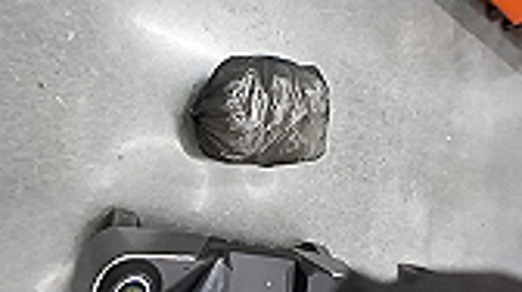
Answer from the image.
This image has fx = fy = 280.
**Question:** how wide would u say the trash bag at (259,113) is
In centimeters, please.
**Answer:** My estimate is 31.8 cm.

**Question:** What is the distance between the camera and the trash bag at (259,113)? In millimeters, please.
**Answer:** Roughly 630 mm.

